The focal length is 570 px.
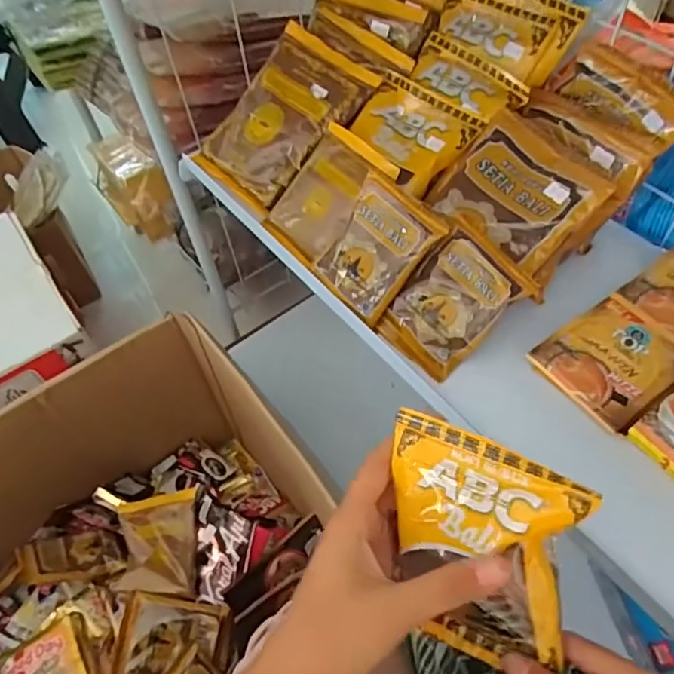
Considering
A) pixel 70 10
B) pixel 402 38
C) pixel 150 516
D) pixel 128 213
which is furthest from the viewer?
pixel 128 213

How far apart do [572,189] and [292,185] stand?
0.269 m

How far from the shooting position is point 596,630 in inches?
27.31

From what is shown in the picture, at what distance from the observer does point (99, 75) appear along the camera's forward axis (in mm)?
781

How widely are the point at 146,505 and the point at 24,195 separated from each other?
0.679 metres

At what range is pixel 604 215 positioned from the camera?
507 millimetres

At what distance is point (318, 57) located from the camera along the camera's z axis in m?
0.614

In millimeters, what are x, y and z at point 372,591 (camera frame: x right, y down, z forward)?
(16, 115, 258)

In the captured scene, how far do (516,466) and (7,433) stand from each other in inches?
24.69

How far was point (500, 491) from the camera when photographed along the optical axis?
0.857 ft

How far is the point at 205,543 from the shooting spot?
684mm

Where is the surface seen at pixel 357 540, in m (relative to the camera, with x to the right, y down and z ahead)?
(0.010, 0.098, 0.275)

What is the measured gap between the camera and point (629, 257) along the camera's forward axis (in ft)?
1.900

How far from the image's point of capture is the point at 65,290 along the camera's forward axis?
1100 mm

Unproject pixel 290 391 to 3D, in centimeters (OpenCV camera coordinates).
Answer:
(-8.5, 10.0, 104.4)

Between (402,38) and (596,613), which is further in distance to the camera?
(596,613)

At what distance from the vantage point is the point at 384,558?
0.960 feet

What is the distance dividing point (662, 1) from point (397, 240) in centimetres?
152.9

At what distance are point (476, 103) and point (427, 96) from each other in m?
0.052

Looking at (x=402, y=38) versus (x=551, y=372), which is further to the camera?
(x=402, y=38)

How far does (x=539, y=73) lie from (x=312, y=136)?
0.738 feet

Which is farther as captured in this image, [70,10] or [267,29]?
[70,10]

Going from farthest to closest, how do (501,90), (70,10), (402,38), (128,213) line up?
(128,213) > (70,10) > (402,38) > (501,90)
